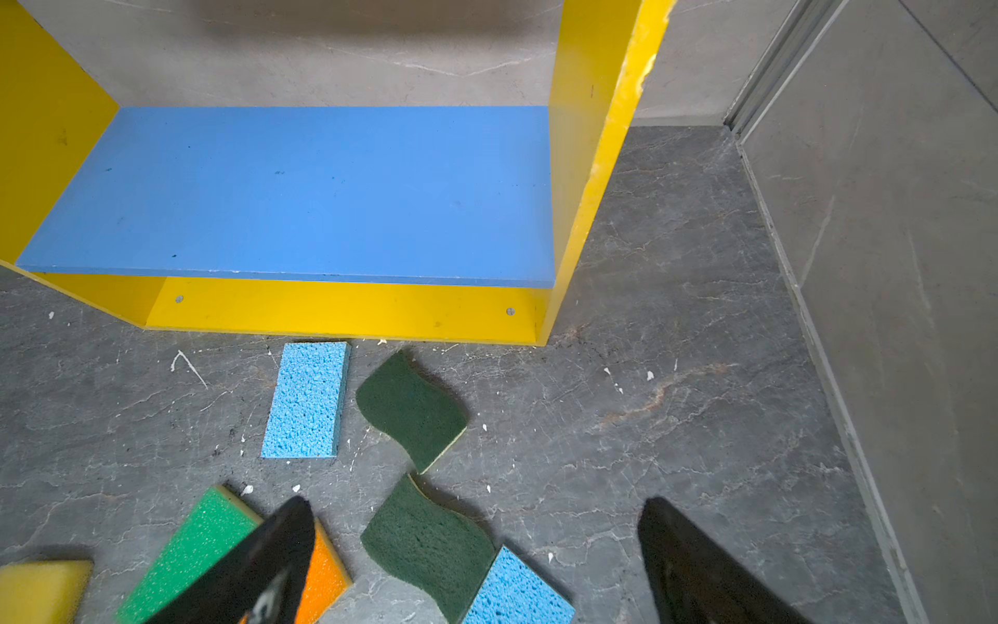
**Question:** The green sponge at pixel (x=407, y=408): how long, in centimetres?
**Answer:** 11.3 centimetres.

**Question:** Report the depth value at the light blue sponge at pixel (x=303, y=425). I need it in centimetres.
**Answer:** 37.8 centimetres.

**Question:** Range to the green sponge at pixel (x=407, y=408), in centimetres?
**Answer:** 37.0 centimetres.

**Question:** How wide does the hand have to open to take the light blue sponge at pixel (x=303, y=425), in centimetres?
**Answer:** 7.8 centimetres.

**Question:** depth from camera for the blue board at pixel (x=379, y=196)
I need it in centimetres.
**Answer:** 33.1 centimetres.

